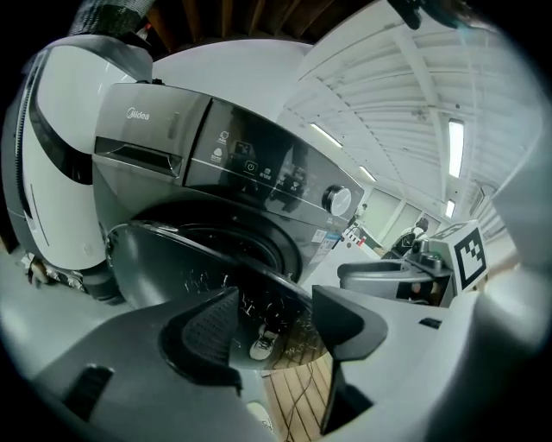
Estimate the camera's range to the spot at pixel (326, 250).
36 centimetres
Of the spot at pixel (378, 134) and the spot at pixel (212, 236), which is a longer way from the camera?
the spot at pixel (378, 134)
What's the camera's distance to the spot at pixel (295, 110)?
304 centimetres
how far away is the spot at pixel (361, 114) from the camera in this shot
186 centimetres
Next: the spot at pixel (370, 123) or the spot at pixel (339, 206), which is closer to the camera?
the spot at pixel (339, 206)
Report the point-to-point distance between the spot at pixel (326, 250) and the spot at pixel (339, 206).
15 centimetres
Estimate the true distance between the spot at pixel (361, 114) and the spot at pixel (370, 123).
31 centimetres
